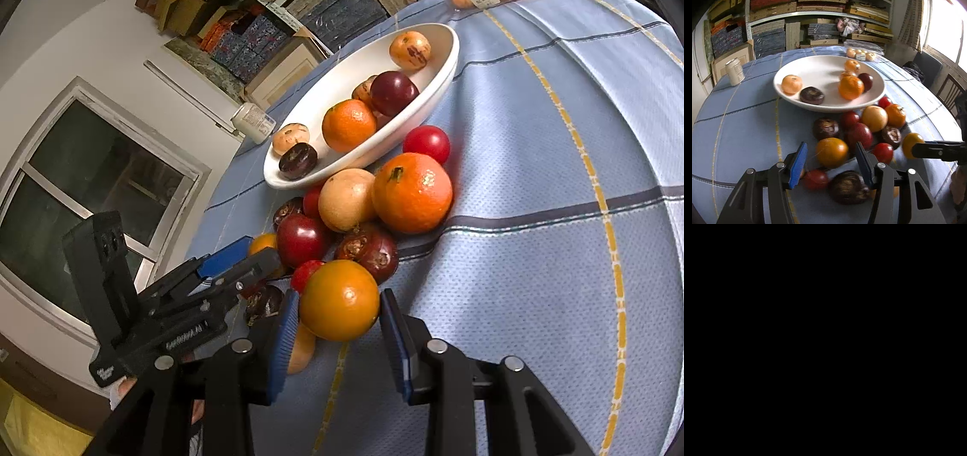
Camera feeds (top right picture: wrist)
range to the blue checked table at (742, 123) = 16.6 centimetres
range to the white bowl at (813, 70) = 30.2 centimetres
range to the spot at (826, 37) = 110.0 centimetres
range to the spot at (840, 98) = 21.5 centimetres
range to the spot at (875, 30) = 106.1 centimetres
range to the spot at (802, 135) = 16.1 centimetres
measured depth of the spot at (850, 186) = 9.6 centimetres
